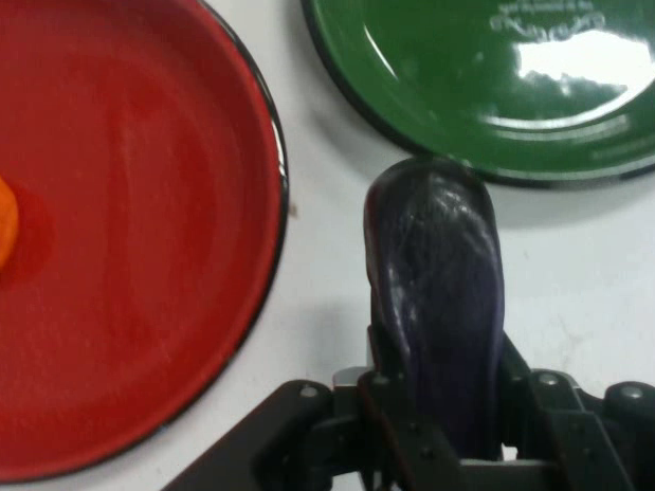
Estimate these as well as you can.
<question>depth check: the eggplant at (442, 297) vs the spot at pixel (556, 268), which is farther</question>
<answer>spot at pixel (556, 268)</answer>
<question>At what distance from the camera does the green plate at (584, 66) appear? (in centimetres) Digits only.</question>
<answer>30.1</answer>
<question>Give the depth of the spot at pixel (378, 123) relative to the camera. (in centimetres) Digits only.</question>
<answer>27.5</answer>
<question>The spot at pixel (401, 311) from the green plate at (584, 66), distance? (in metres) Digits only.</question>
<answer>0.202</answer>
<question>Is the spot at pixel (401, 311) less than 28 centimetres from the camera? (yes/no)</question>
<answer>Yes.</answer>
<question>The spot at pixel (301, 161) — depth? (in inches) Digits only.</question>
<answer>12.2</answer>
